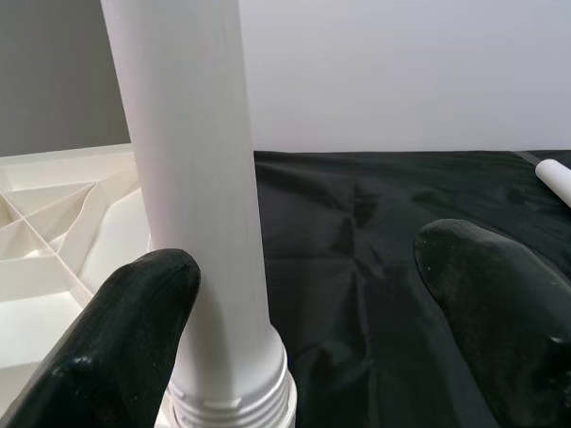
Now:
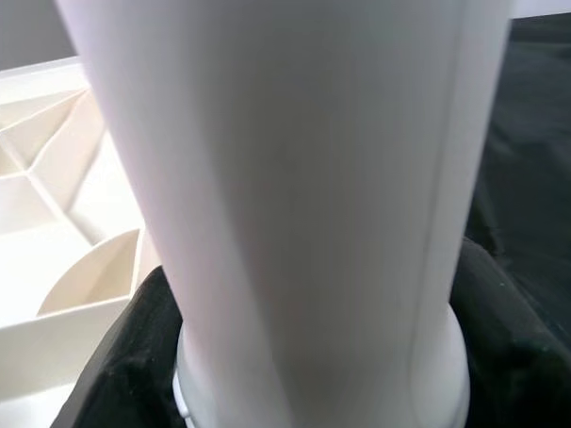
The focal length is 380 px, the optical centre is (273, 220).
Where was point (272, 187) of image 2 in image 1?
[207, 373]
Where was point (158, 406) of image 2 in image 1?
out of view
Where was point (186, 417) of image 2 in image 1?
out of view
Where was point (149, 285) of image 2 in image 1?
on the gripper
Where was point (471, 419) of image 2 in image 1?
out of view
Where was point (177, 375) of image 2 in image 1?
out of view
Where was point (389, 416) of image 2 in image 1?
out of view
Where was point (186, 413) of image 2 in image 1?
out of view
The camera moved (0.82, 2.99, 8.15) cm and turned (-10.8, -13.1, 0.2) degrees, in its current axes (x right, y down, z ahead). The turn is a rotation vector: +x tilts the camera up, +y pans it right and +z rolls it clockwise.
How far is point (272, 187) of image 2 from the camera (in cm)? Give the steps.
Match in image 1: (207, 373)
Lens distortion: small
With the camera's turn undone = (207, 373) rotated by (10.8, 13.1, -0.2) degrees = (296, 293)
Shift in y = 293 − 187 = 106 px
Pixels from centre = 293 − 220 = 73 px
Depth = (focal length × move down − pixels from centre × move ahead) / shift = (380 × 2.99 − 73 × 8.15) / 106 = (1136.2 − 594.95) / 106 = 541.25 / 106 = 5.1 cm
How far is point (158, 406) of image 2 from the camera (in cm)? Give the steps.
Match in image 1: out of view, so can't triangulate
Depth by eye ≈ 6.0 cm
